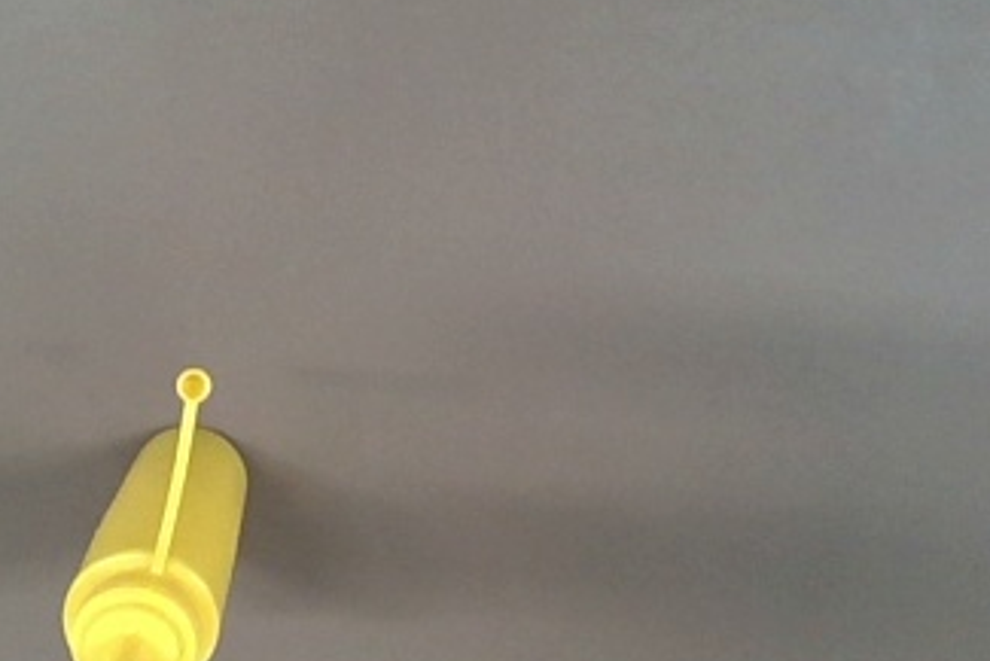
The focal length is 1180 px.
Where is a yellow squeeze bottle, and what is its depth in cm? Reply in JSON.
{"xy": [147, 592], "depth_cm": 34.0}
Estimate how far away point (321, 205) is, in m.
0.468
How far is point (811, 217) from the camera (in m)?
0.471
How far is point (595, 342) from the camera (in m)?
0.481
